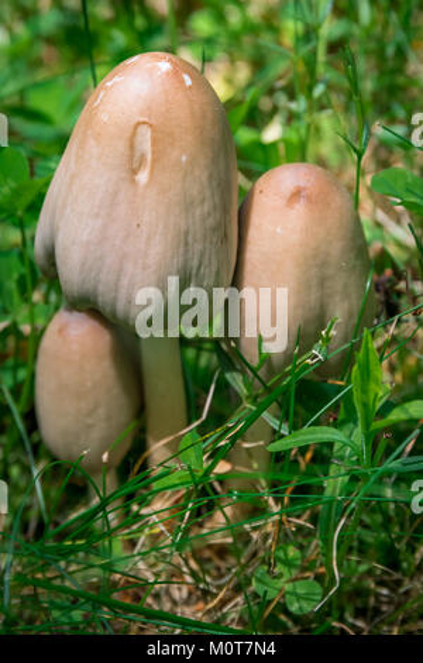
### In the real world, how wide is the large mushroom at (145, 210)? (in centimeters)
4.6 centimeters.

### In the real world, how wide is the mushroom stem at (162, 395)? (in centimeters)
1.1 centimeters.

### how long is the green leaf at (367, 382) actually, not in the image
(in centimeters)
2.3 centimeters.

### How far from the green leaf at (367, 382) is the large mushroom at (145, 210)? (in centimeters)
6.5 centimeters.

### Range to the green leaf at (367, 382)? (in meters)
0.237 meters.

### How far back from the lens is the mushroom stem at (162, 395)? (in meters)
0.299 meters.

